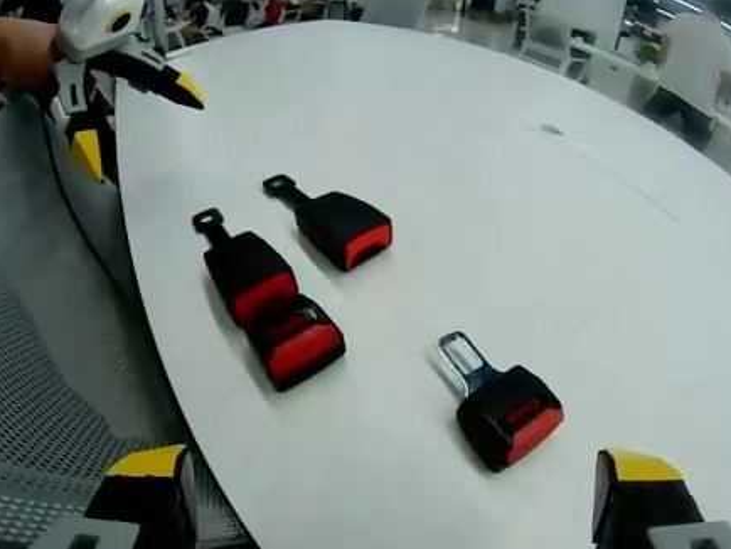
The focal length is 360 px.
The distance between the lens and the point at <304, 514> is 0.155 m.
The camera sees the point at <516, 287> at a depth of 0.277 m.
The point at <342, 324> has a depth from the camera of 0.246 m.
As far as I can tell, the point at <273, 517> is 0.152 m from the camera.
The camera's distance to the point at <319, 90> comes out to 0.607 m.
The camera's distance to the point at <177, 327> comes out to 0.238 m.
